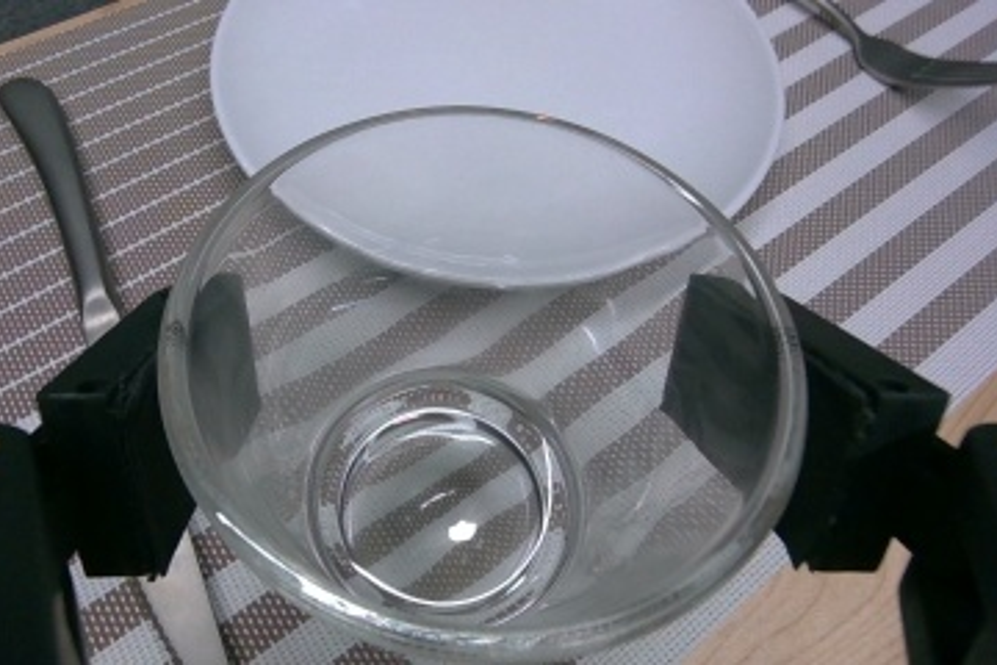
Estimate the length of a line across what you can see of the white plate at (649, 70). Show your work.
Physical span ≈ 19.2 cm
Edge pixels: (214, 106), (782, 106)
Span in the image = 782 − 214 = 568 px
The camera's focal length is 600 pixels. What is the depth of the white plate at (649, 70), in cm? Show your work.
Depth = focal length × physical span / span in the image = 600 × 19.2 / 568 = 20.3 cm
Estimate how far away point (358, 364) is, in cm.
14.0
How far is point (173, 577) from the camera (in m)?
0.150
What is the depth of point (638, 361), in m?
0.112
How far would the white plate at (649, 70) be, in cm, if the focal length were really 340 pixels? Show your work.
Depth = focal length × physical span / span in the image = 340 × 19.2 / 568 = 11.5 cm
